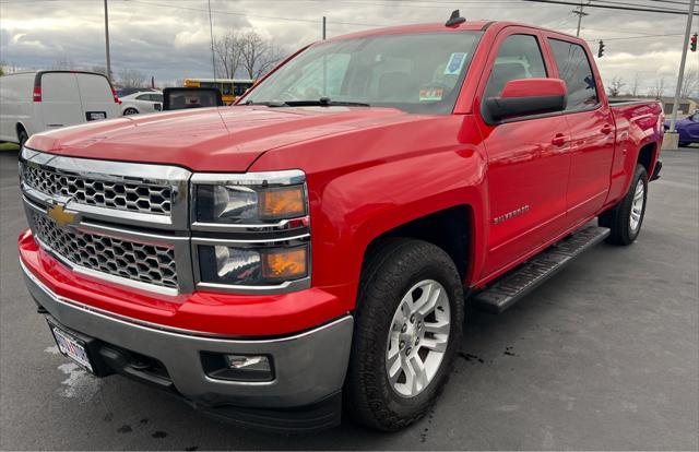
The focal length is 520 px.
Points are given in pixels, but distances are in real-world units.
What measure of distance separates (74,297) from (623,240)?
5200 mm

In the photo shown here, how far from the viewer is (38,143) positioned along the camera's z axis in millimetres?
2312

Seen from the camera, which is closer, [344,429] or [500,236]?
[344,429]

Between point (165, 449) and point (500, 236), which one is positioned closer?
point (165, 449)

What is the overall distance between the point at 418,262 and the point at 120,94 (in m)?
30.2

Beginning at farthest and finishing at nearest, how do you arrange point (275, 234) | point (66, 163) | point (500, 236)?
point (500, 236), point (66, 163), point (275, 234)

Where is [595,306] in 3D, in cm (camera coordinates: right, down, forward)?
(184, 60, 392)

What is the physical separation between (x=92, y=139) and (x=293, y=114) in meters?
0.89

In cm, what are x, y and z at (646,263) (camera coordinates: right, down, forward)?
(282, 36, 499)

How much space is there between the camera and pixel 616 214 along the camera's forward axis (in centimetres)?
528

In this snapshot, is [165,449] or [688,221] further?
[688,221]

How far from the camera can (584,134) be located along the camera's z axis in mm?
3734

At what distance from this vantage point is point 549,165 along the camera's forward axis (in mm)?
3236

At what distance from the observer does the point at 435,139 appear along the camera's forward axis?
7.82 feet

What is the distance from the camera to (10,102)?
11.7 m

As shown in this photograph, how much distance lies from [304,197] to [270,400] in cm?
74

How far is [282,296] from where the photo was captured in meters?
1.76

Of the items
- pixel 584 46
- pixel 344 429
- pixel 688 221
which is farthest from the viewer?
pixel 688 221

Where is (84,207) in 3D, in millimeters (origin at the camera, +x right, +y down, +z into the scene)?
(-1002, -68, 1982)

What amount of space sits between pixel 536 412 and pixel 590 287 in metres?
2.09

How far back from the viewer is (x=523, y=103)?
2.62 m

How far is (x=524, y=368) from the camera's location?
2990 millimetres

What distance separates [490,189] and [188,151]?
1.56m
